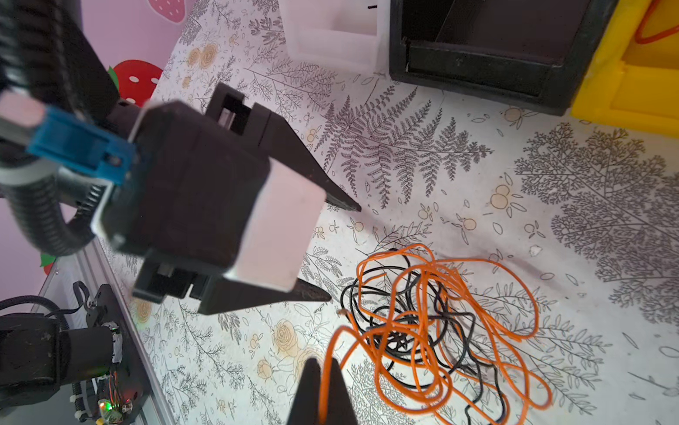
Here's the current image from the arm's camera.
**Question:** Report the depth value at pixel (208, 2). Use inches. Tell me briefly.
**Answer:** Close to 17.9 inches.

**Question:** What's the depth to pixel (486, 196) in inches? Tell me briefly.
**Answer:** 8.6 inches from the camera.

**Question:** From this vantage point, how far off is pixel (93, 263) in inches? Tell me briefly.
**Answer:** About 19.4 inches.

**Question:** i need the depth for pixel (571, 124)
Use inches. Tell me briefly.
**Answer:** 7.9 inches.

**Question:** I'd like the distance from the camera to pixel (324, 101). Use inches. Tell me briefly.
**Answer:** Approximately 12.0 inches.

